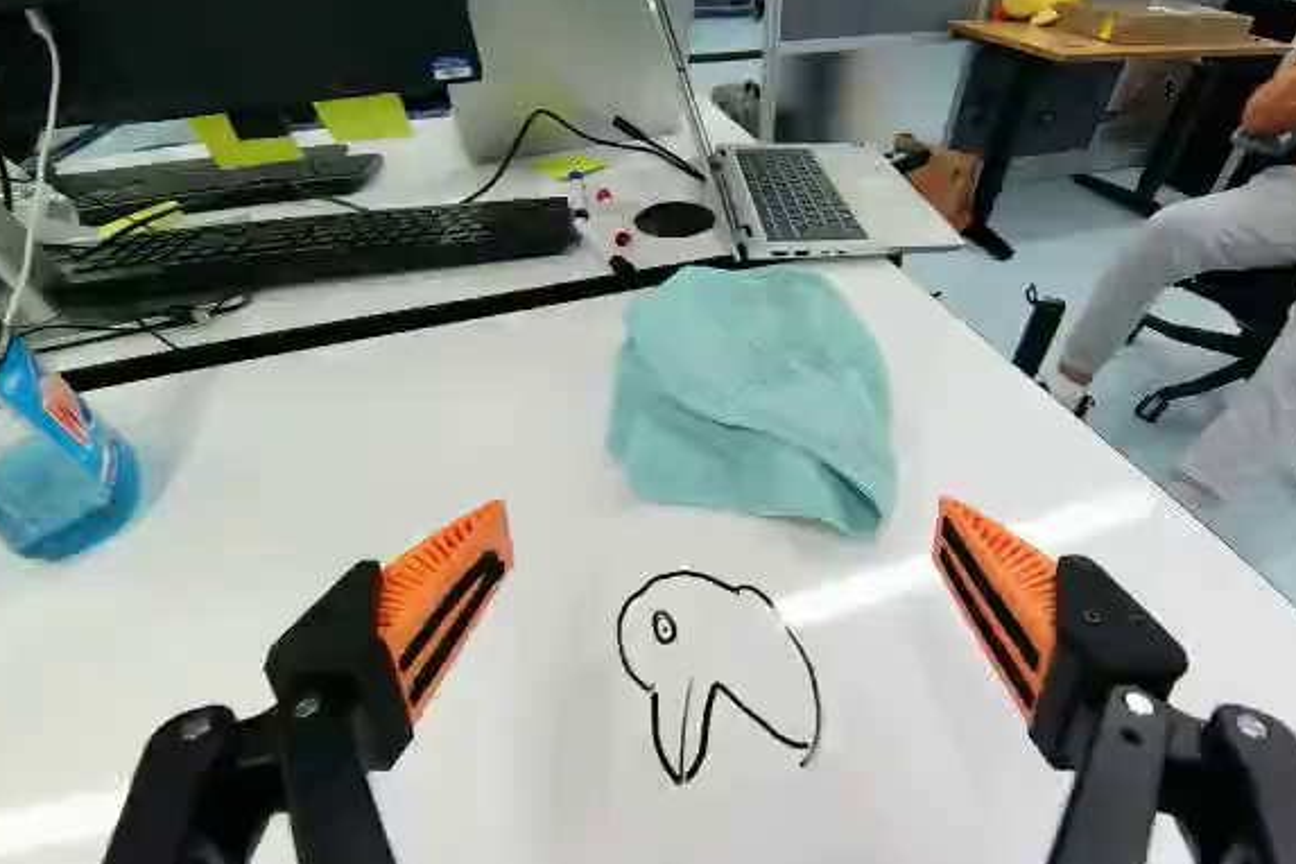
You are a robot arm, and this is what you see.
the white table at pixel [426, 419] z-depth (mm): 380
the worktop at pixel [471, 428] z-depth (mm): 374
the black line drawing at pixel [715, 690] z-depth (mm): 248
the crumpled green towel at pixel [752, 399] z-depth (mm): 347
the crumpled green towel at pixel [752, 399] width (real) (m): 0.193
